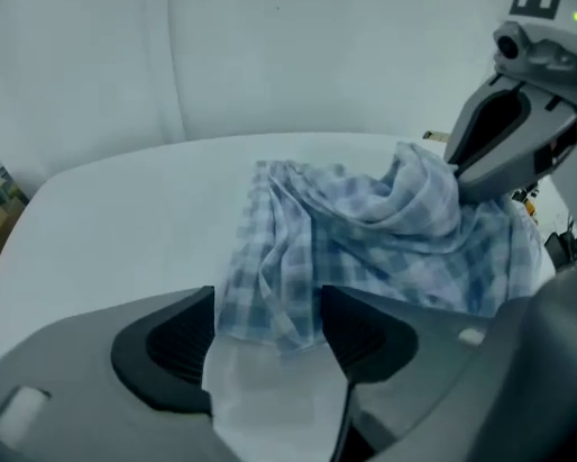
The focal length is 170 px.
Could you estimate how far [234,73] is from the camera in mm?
199

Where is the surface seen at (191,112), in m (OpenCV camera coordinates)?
(-0.164, -0.198, 0.218)

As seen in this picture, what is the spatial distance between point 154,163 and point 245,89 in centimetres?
20.1

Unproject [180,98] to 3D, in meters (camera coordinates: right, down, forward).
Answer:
(-0.173, -0.210, 0.190)

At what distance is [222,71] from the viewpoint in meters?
0.188

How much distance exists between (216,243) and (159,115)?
0.256 metres

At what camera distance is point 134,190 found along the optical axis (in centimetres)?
14.3

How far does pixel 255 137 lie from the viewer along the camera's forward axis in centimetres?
23.9

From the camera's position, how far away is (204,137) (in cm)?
26.4

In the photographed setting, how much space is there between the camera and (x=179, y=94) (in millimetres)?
185

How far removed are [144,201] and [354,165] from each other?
26.9 centimetres

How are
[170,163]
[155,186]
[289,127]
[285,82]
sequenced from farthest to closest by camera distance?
[289,127] → [285,82] → [170,163] → [155,186]

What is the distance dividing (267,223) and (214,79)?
269mm

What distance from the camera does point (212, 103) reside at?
224 millimetres

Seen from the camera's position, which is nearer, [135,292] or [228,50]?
[135,292]

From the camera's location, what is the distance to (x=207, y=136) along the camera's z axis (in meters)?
0.265

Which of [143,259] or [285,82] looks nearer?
[143,259]

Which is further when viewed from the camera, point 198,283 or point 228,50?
point 228,50

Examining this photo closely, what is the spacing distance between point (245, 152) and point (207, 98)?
0.135 meters

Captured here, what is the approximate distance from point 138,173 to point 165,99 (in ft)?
0.452

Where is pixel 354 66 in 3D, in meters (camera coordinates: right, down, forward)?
(0.162, -0.367, 0.271)

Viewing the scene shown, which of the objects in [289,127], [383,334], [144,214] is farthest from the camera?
[289,127]

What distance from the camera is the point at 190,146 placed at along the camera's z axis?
0.666 feet
